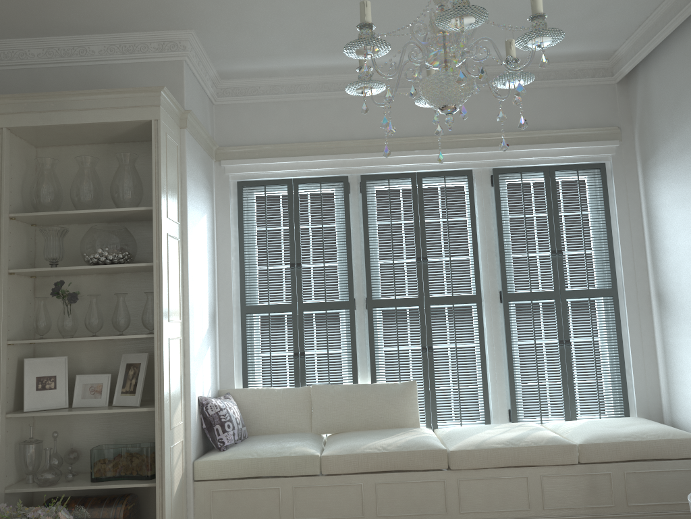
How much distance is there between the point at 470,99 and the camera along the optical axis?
469cm

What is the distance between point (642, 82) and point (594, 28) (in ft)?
2.14

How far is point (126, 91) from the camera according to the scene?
11.4ft

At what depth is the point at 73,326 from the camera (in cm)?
357

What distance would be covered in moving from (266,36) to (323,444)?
2781mm

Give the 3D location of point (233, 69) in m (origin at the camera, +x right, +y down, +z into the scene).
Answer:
(-0.84, -1.43, 4.49)

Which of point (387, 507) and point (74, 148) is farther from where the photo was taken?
point (74, 148)

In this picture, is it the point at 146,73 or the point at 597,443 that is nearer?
the point at 597,443

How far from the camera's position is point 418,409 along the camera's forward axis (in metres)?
4.32

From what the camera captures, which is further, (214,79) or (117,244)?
(214,79)

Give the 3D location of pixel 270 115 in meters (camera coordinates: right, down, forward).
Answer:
(-0.59, -1.13, 4.71)

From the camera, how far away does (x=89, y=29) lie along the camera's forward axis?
3813mm

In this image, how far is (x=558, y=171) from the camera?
4601 millimetres

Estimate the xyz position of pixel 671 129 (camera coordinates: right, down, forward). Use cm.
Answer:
(222, -88, 407)

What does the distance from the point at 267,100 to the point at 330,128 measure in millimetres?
546

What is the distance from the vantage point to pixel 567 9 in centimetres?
385

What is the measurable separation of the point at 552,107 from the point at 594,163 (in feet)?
1.79

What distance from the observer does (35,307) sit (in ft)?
12.3

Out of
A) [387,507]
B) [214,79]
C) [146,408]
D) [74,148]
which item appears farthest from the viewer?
[214,79]

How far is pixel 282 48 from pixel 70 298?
218 cm

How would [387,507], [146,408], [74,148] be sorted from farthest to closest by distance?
1. [74,148]
2. [387,507]
3. [146,408]

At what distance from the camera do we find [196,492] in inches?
144

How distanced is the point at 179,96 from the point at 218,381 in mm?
2051
